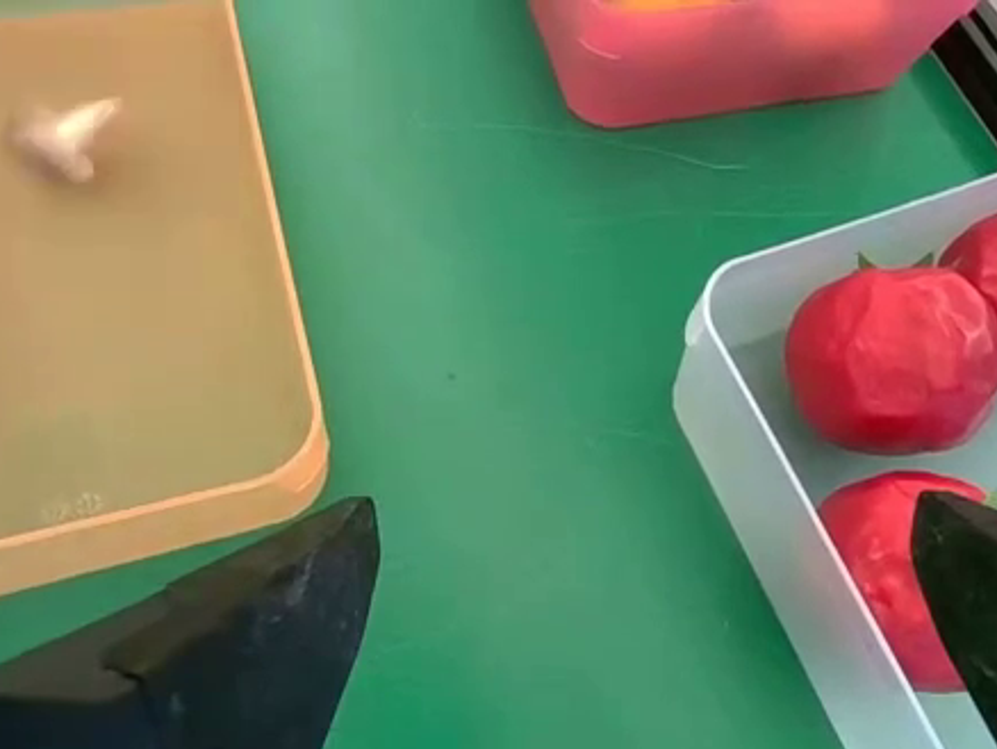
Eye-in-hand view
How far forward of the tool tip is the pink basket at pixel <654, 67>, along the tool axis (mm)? 220
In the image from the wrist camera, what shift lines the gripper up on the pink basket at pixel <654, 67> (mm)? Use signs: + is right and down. [+24, -80]
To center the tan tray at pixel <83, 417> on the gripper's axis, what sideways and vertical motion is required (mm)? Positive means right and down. [-171, +33]
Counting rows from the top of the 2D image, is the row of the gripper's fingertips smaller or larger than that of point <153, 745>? smaller
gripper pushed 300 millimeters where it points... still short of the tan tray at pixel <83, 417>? no
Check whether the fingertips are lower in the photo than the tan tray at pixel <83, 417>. yes
